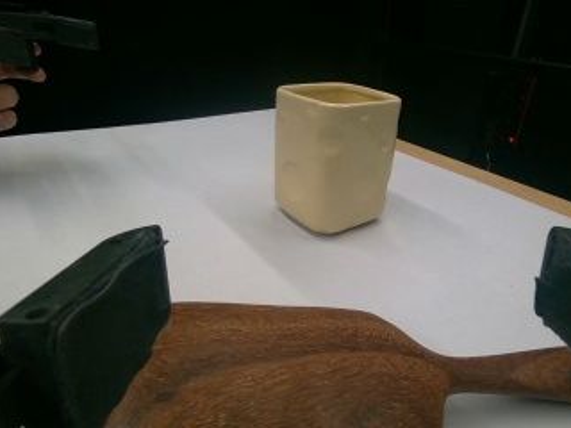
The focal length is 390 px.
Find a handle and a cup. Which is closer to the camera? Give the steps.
Handle: pixel (546, 373), depth ~ 18.8 cm
Cup: pixel (338, 118), depth ~ 27.3 cm
Depths: 18.8 < 27.3
Closer: handle
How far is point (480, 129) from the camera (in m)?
1.693
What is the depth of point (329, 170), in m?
0.291
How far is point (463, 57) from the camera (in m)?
1.191
